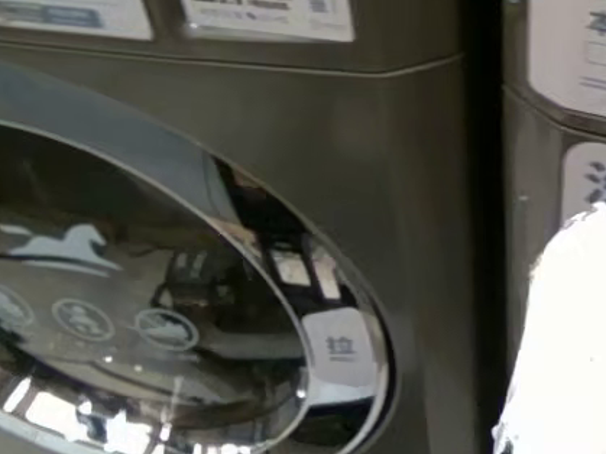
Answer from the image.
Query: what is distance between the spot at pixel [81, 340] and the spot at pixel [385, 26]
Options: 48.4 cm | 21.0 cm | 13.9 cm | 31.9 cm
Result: 48.4 cm
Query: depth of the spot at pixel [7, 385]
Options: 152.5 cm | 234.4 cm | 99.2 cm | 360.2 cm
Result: 99.2 cm
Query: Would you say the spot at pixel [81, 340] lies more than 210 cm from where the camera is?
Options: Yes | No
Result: No
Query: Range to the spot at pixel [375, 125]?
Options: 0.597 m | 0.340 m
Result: 0.597 m
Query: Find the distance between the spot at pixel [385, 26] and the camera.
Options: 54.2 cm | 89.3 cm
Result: 54.2 cm
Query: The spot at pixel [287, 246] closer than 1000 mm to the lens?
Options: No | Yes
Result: Yes
